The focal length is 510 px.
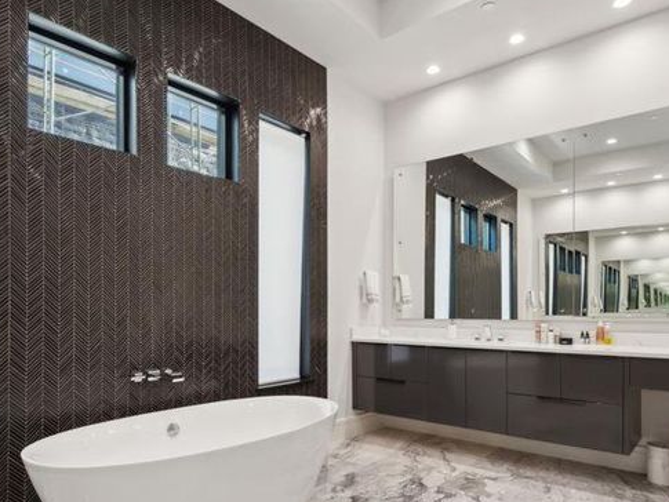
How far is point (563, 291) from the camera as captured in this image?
3512 mm

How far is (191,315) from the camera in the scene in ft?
9.26

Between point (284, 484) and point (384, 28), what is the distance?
298 centimetres

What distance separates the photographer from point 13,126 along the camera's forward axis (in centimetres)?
222

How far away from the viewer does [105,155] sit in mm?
2533

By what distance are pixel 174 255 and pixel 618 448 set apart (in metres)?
2.63

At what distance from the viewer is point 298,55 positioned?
12.5 feet

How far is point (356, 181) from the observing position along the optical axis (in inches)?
168

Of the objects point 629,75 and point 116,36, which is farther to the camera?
point 629,75

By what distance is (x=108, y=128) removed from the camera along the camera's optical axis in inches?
107

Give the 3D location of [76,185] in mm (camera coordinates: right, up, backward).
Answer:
(-1226, 297, -2400)

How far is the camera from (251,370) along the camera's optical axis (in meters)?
3.15

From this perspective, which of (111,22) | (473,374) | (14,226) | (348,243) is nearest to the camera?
(14,226)

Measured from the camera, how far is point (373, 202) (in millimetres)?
4416

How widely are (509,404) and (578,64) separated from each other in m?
2.28

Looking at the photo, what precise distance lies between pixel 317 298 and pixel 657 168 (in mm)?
2305

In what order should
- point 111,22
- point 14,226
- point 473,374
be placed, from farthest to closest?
1. point 473,374
2. point 111,22
3. point 14,226

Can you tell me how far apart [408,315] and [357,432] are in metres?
1.05

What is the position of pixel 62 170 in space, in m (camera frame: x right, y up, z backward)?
(-1.27, 0.36, -2.36)

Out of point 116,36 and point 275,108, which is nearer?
point 116,36

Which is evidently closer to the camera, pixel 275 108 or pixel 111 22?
pixel 111 22

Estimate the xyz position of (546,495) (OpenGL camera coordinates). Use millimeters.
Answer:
(1176, -1368, -2707)

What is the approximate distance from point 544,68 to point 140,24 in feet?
8.65
